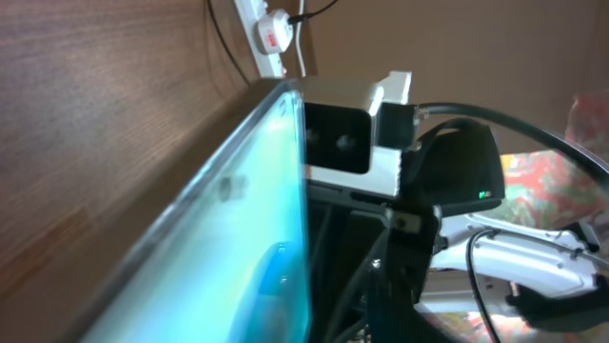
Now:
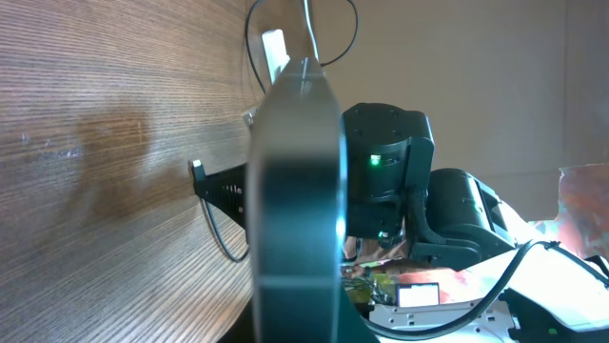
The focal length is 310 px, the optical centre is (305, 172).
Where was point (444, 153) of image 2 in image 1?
[450, 85]
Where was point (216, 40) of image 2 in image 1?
[167, 23]
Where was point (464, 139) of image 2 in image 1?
[474, 67]
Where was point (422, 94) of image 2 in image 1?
[429, 15]
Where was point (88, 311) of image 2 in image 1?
out of view
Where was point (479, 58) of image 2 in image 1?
out of view
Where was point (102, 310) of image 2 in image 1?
out of view
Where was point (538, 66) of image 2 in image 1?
out of view
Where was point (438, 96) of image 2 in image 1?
[447, 17]
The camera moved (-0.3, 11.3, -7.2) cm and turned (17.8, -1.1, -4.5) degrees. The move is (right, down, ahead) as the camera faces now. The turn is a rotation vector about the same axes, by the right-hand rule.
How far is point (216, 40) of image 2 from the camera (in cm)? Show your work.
Same point in image 1: (167, 23)
Lens distortion: small
Corrected for the turn = (167, 23) rotated by (-17.8, 1.1, 4.5) degrees = (194, 121)
Parallax in y = 121 - 40 = 81 px
Pixels from centre = 121 - 172 = -51 px
Depth = (focal length * move down - pixels from centre * move ahead) / parallax = (310 * 11.3 - (-51) * (-7.2)) / 81 = (3503 - 367.2) / 81 = 3135.8 / 81 = 38.7 cm
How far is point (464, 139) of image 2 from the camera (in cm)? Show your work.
Same point in image 1: (474, 67)
Lens distortion: small
Corrected for the turn = (474, 67) rotated by (-17.8, 1.1, 4.5) degrees = (477, 179)
Parallax in y = 179 - 139 = 40 px
Pixels from centre = 179 - 172 = 7 px
Depth = (focal length * move down - pixels from centre * move ahead) / parallax = (310 * 11.3 - 7 * (-7.2)) / 40 = (3503 - (-50.4)) / 40 = 3553.4 / 40 = 88.8 cm
